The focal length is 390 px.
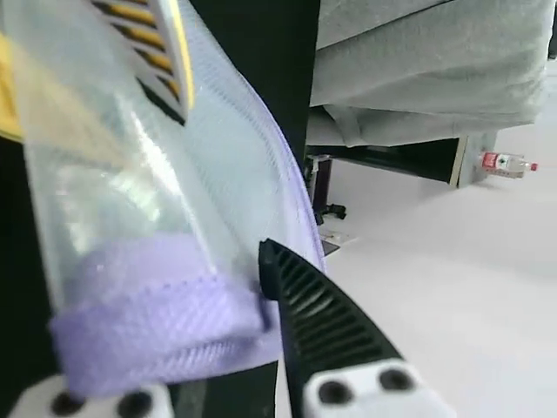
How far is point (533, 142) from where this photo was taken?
1.504 meters

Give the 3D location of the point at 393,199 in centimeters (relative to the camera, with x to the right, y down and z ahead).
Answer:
(51.8, -2.0, 170.1)

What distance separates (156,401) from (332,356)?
0.038 m

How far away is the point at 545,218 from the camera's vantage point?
141.4 cm

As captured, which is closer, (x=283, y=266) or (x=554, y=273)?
(x=283, y=266)

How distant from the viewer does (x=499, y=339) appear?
3.056 ft

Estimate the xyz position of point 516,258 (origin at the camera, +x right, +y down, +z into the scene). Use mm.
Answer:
(831, 183, 1356)

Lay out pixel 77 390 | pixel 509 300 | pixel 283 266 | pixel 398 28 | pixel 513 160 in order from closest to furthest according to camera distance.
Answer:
1. pixel 77 390
2. pixel 283 266
3. pixel 398 28
4. pixel 509 300
5. pixel 513 160

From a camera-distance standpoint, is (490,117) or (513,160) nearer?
(490,117)

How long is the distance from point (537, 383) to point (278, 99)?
76.9 cm

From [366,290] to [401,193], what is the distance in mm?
639

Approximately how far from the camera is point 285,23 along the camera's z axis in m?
0.442

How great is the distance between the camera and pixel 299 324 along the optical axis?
9.7 cm

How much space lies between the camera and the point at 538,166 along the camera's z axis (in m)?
1.478

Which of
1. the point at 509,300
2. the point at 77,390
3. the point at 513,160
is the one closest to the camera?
the point at 77,390

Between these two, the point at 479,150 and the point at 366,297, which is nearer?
the point at 366,297

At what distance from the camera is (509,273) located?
127.7cm

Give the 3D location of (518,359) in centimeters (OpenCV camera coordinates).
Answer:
(53.0, 33.5, 85.5)

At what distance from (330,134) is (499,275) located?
0.854 metres

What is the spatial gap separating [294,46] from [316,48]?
5.6cm

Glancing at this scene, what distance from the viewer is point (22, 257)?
0.926ft

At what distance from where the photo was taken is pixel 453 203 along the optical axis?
1.579 m

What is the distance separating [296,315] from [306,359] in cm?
1.4
